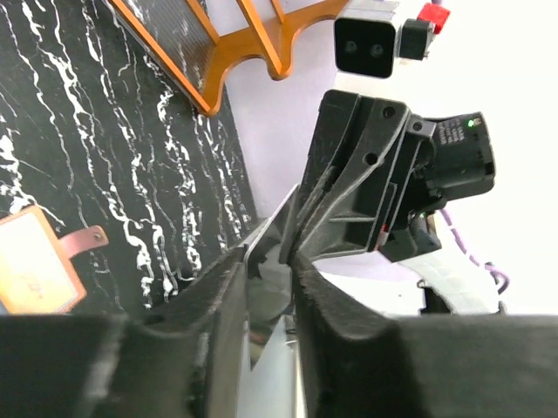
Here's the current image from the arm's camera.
Q: At what distance from the camera does the spot at [297, 128] appear (mm)? No need to be exact.
A: roughly 756 mm
Q: In this image, is the spot at [353, 258] over 370 mm away from the camera? True or false?
A: true
Q: 27 mm: is the spot at [199, 347] farther than that from the camera? True or false?
A: true
Q: Straight-line distance, the spot at [211, 174] to the spot at [503, 96] (mm)? No need to be exact.
A: roughly 543 mm
Q: Work out how far the spot at [103, 182] is from the camera's viewpoint. Answer in mm. No need to be exact.
A: roughly 397 mm
Q: Which one is closer up, the spot at [373, 121] or the spot at [503, 96]?
A: the spot at [373, 121]
Q: Can you tell if the spot at [211, 174] is more than 1000 mm away from the camera? True or false?
A: false
Q: Quick check: how far is the spot at [103, 182] from the spot at [199, 347] (mm)? No need to be exact.
A: roughly 389 mm
